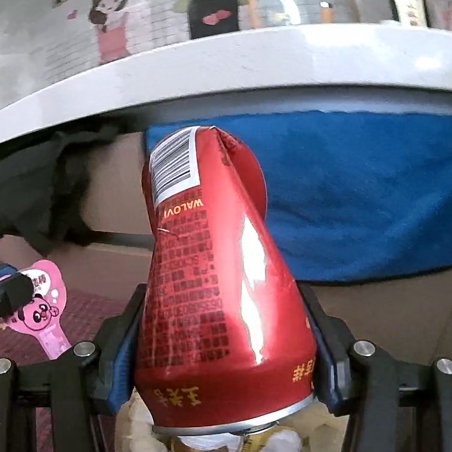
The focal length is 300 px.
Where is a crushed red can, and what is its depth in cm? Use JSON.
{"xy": [226, 349], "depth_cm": 7.4}
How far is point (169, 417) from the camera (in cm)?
7.2
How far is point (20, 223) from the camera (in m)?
0.377
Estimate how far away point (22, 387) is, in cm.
6.0
